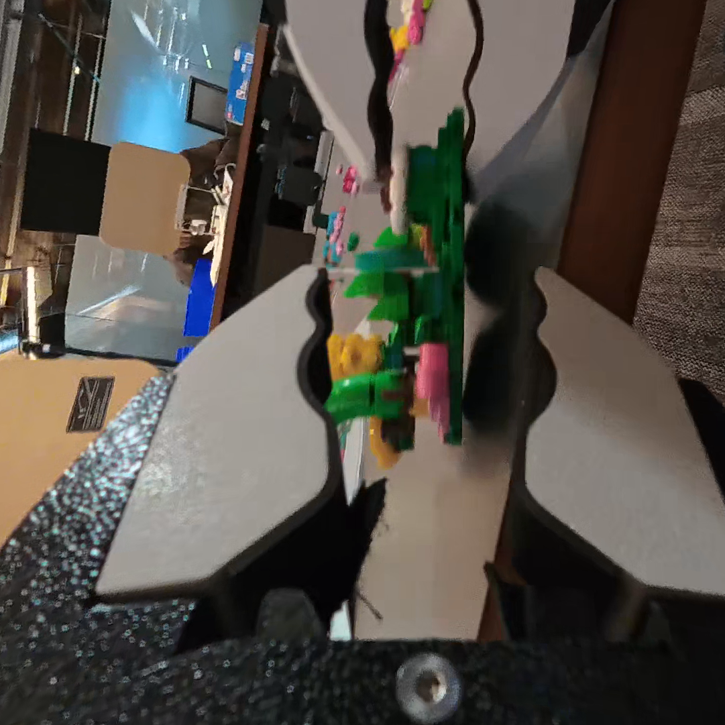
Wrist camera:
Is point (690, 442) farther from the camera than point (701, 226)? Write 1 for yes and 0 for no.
0
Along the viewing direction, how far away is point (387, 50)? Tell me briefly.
Estimated at 13.8 centimetres.
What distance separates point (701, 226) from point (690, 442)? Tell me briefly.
About 107.4 centimetres apart.
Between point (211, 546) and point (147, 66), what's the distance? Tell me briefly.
448.8 centimetres
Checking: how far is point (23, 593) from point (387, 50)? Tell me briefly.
About 13.8 centimetres apart.
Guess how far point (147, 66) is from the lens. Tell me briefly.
Maybe 376.2 centimetres.
